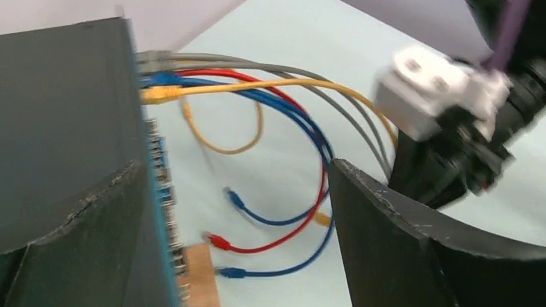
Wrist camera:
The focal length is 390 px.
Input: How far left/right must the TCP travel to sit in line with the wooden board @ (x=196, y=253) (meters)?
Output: Left: 0.059m.
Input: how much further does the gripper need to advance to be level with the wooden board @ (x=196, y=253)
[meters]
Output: 0.120m.
